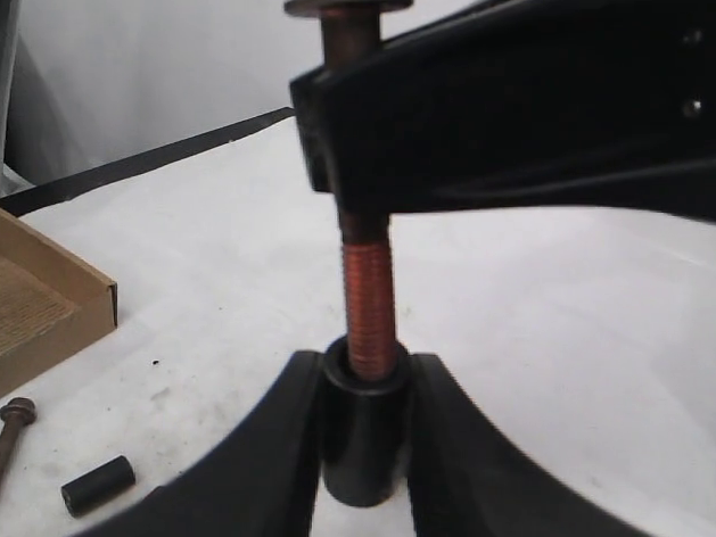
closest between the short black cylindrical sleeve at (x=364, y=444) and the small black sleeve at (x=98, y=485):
the short black cylindrical sleeve
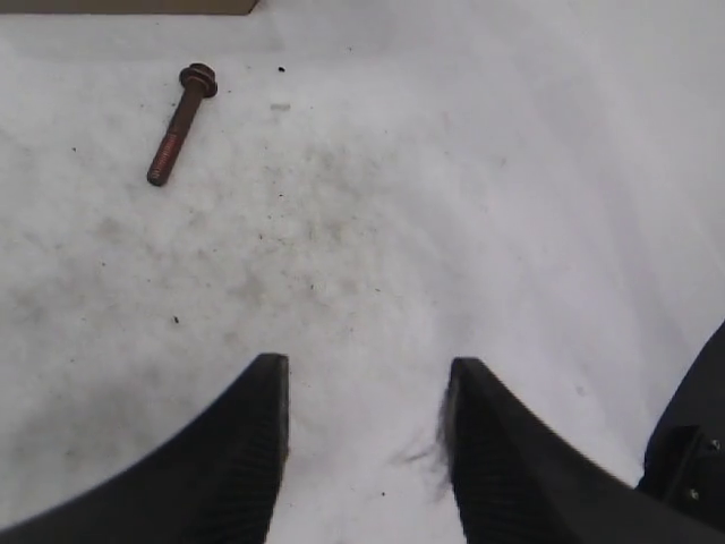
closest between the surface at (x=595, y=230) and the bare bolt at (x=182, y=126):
the bare bolt at (x=182, y=126)
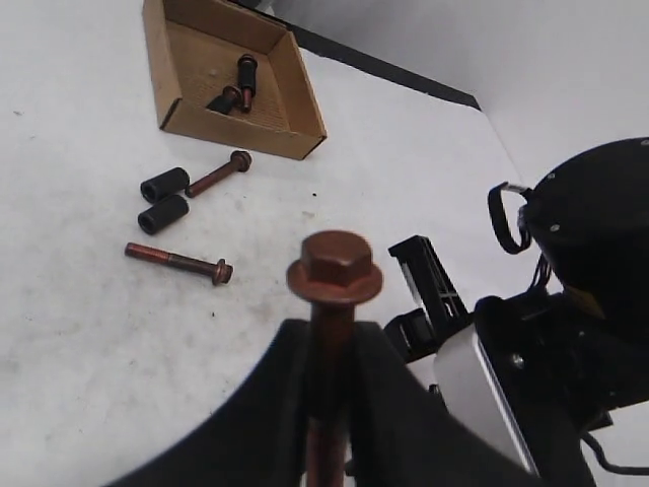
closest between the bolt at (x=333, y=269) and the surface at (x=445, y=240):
the bolt at (x=333, y=269)
